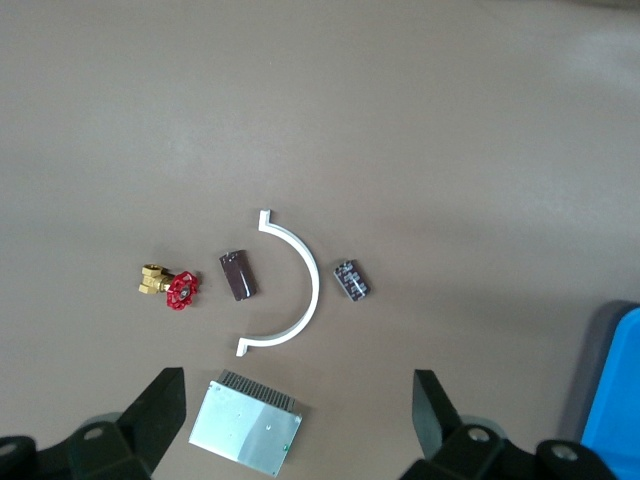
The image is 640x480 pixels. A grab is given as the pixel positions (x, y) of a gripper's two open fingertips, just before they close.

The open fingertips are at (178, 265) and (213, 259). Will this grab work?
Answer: No

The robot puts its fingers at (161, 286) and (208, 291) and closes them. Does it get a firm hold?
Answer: Yes

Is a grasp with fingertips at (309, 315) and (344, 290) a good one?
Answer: No

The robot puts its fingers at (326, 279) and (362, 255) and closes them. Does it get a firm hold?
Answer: Yes

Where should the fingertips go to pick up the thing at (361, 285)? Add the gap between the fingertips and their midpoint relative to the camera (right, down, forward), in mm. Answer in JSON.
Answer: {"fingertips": [[336, 288], [366, 268]], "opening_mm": 48, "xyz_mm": [37, 45, 509]}

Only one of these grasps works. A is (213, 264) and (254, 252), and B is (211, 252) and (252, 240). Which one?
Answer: A

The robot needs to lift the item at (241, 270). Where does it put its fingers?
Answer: [[223, 279], [256, 267]]

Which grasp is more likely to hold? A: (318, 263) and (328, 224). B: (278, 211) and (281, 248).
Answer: B

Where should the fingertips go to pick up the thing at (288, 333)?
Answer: [[305, 292], [326, 296]]

